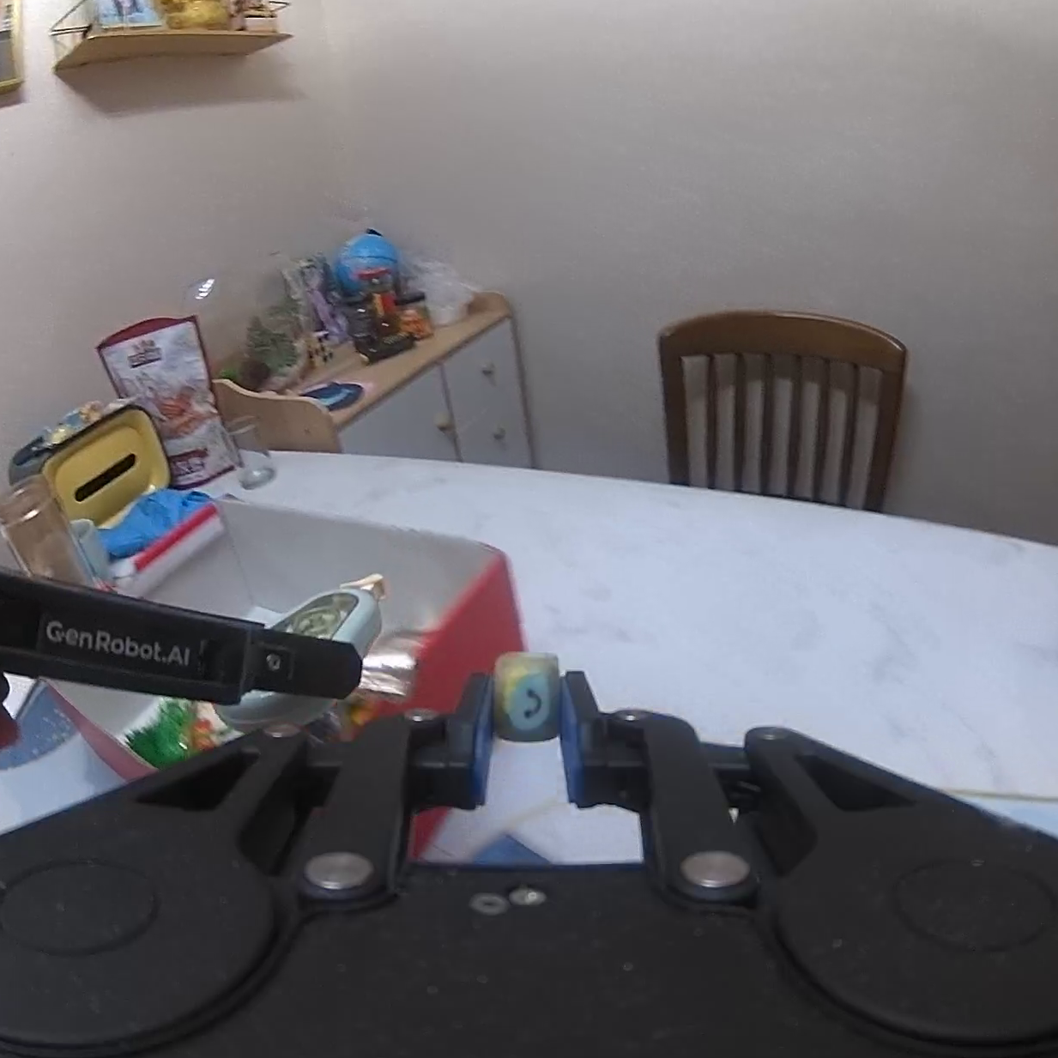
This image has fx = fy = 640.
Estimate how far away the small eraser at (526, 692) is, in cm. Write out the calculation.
True size ≈ 2.1 cm
Opposite edges: (526, 652), (526, 742)
Size in the image = 742 − 652 = 90 px
Depth = focal length × true size / size in the image = 640 × 2.1 / 90 = 14.9 cm
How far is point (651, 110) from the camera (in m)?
0.935
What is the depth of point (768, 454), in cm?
116.2
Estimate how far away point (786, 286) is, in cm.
102.9
